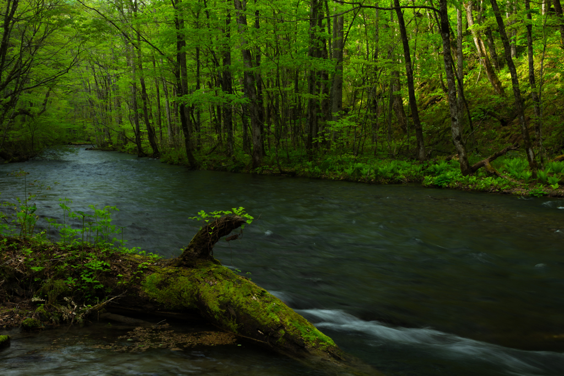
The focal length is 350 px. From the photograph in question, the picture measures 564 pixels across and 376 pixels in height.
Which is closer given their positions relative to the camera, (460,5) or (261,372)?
(261,372)

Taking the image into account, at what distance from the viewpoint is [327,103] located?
20.2 meters

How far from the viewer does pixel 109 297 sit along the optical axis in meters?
3.81

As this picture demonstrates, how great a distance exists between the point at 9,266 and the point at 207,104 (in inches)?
600

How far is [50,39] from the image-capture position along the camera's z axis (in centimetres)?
1734

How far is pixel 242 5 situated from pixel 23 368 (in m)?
18.6

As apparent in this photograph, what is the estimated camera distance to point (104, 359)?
2885mm

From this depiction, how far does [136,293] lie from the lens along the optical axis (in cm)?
381

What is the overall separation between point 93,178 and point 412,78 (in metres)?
15.7

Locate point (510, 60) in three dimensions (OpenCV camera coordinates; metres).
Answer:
(7.91, -4.41, 12.14)

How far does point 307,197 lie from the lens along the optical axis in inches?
494

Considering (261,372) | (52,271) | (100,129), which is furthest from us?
(100,129)

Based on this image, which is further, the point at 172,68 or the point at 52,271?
the point at 172,68

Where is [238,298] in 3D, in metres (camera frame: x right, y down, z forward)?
(-0.43, 1.09, 3.46)

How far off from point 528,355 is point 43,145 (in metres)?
30.0

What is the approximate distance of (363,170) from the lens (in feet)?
52.9

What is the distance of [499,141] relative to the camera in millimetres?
17906

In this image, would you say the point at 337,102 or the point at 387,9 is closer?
the point at 387,9

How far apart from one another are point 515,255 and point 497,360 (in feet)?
12.6

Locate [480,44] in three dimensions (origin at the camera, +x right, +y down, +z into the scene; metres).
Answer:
(11.92, -8.63, 21.03)

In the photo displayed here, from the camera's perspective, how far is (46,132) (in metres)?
24.2

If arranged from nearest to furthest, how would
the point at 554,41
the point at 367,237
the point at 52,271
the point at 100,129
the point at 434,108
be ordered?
the point at 52,271 < the point at 367,237 < the point at 554,41 < the point at 434,108 < the point at 100,129

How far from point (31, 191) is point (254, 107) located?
1060 cm
